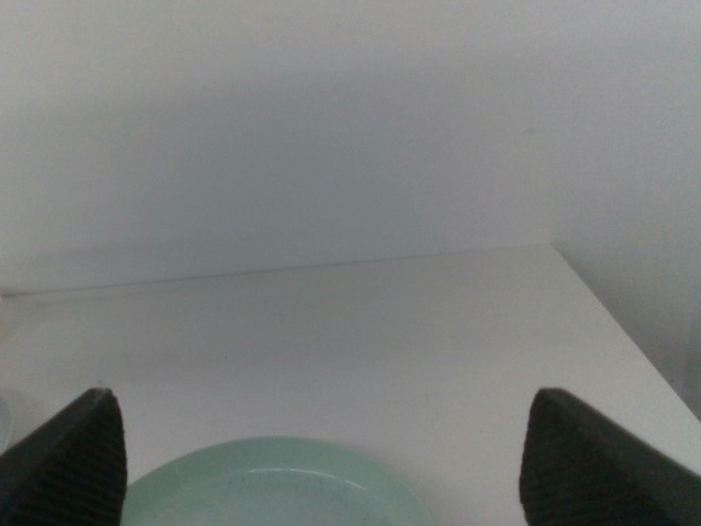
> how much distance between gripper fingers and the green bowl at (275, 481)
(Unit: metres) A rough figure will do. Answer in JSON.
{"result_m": 0.28}
